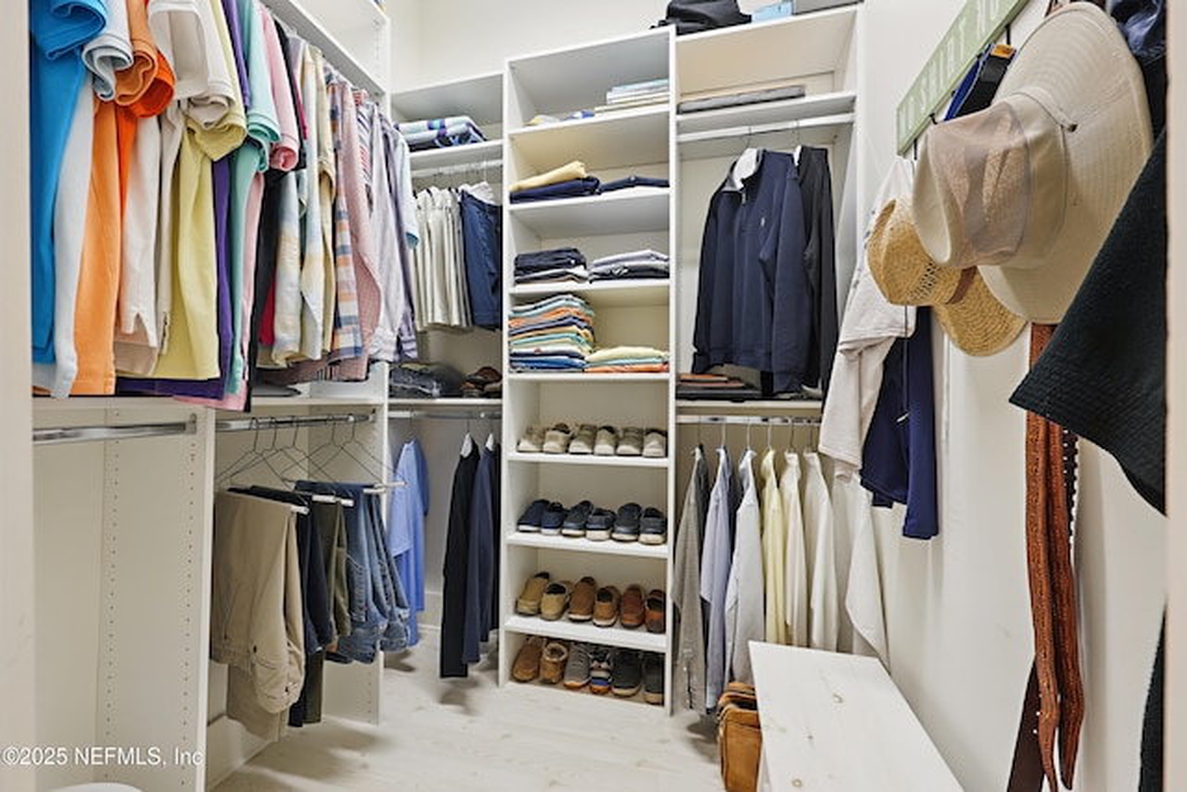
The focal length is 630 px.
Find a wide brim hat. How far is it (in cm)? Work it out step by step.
Location: (935, 284)
Edge pixels: (872, 229), (1006, 345)
Size in the image = sqrt((1006 - 872)^2 + (345 - 229)^2) = 177 px
True size: about 31.2 cm
Depth = focal length * true size / size in the image = 630 * 31.2 / 177 = 111.1 cm
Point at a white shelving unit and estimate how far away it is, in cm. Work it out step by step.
Location: (611, 325)
Edge pixels: (577, 637), (605, 41)
Size in the image = sqrt((605 - 577)^2 + (637 - 41)^2) = 597 px
True size: about 210.7 cm
Depth = focal length * true size / size in the image = 630 * 210.7 / 597 = 222.3 cm
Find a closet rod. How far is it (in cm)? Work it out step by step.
Location: (766, 128)
Edge pixels: (676, 140), (854, 117)
Size in the image = sqrt((854 - 676)^2 + (140 - 117)^2) = 179 px
True size: about 55.6 cm
Depth = focal length * true size / size in the image = 630 * 55.6 / 179 = 195.7 cm
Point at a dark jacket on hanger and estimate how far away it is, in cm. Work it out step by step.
Location: (757, 277)
Edge pixels: (759, 153), (776, 392)
Size in the image = sqrt((776 - 759)^2 + (392 - 153)^2) = 240 px
True size: about 73.0 cm
Depth = focal length * true size / size in the image = 630 * 73.0 / 240 = 191.6 cm
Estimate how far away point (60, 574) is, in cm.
136.3
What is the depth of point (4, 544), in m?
0.545
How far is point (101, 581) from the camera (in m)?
1.422
